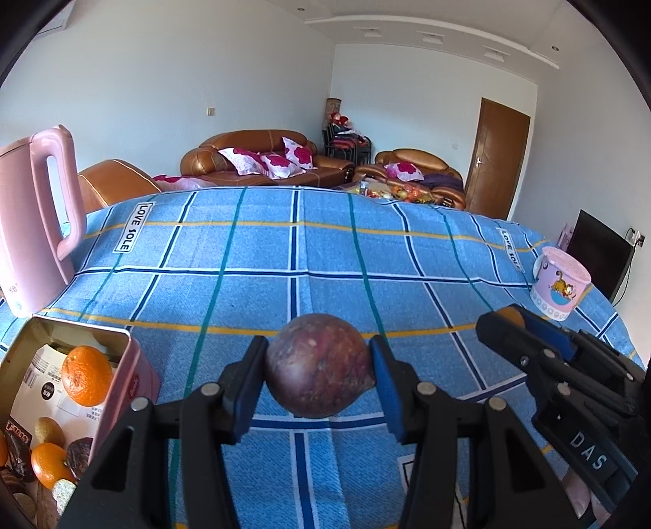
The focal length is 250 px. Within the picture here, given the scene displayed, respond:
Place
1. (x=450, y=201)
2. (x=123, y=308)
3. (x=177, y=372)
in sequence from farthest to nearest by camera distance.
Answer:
(x=450, y=201) > (x=123, y=308) > (x=177, y=372)

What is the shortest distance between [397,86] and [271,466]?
4.603 metres

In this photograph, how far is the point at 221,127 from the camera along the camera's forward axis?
2.237m

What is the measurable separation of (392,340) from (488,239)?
299 millimetres

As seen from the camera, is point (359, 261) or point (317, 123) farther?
point (317, 123)

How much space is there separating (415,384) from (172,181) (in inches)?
61.59

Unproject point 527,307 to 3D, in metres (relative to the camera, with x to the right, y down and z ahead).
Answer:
(0.303, 0.042, 0.264)

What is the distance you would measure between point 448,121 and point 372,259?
4169 mm

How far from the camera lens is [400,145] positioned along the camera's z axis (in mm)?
3540

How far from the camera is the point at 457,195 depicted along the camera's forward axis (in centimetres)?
276.2

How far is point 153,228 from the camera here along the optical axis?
0.913 feet

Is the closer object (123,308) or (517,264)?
(123,308)

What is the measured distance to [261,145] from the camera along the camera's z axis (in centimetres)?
246.6

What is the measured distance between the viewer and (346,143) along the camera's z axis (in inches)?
134.17

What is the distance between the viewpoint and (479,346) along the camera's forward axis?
20.3cm

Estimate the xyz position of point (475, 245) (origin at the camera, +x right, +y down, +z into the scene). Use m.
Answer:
(0.247, -0.051, 0.332)

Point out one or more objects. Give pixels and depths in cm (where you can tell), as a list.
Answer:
- blue checked tablecloth (293,252): 28.4 cm
- round dark purple fruit (318,365): 9.2 cm
- open pink tin box (122,377): 10.0 cm
- pink kettle (35,228)

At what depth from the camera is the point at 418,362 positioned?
7.42 inches
